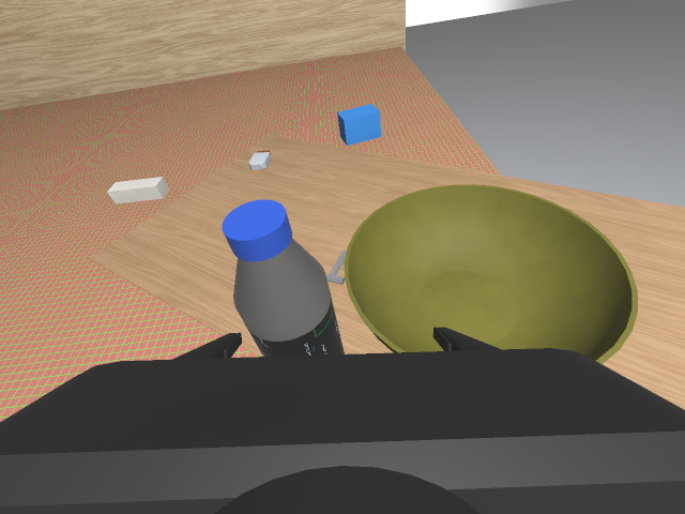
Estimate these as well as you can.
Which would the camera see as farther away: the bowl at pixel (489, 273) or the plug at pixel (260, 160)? the plug
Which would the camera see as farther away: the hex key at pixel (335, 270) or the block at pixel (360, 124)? the block
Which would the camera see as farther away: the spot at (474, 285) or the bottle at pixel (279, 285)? the spot at (474, 285)
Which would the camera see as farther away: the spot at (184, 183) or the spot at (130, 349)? the spot at (184, 183)
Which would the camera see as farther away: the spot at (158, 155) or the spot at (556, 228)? the spot at (158, 155)
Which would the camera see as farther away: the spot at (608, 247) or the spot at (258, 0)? the spot at (258, 0)
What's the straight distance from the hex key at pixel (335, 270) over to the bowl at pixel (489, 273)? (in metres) 0.143 meters
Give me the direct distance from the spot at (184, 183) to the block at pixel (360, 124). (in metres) 0.282 meters
